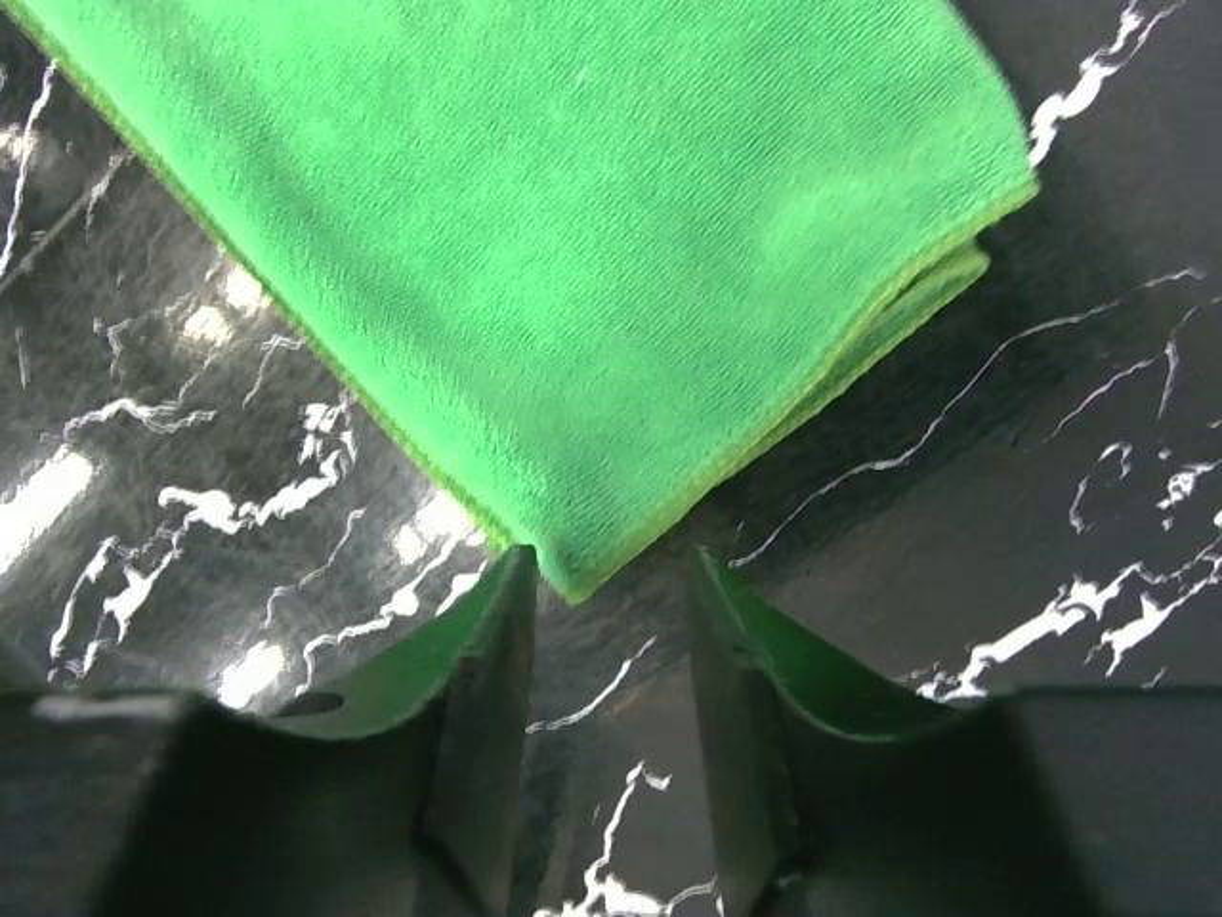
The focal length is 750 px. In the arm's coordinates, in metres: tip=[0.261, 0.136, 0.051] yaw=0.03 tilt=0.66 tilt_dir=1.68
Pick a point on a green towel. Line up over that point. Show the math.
Green towel: at (596, 239)
Going straight down, the gripper lands at: (615, 541)
Error right in the picture ≈ -0.004 m
Error up in the picture ≈ 0.064 m
Picture right, in the arm's axes = (cos(yaw), sin(yaw)) = (cos(0.03), sin(0.03)) = (1.000, 0.030)
Picture up, in the arm's axes = (-sin(yaw), cos(yaw)) = (-0.030, 1.000)
Move = error right × picture right + error up × picture up = -0.004 × (1.000, 0.030) + 0.064 × (-0.030, 1.000) = (-0.006, 0.064) m
New position = tip + move = (0.261, 0.136) + (-0.006, 0.064) = (0.255, 0.200) m
Length of the move = √((-0.006)² + 0.064²) = 0.064 m
Lined up to begin with (within 0.02 m)? 0.064 ≥ 0.02, so no
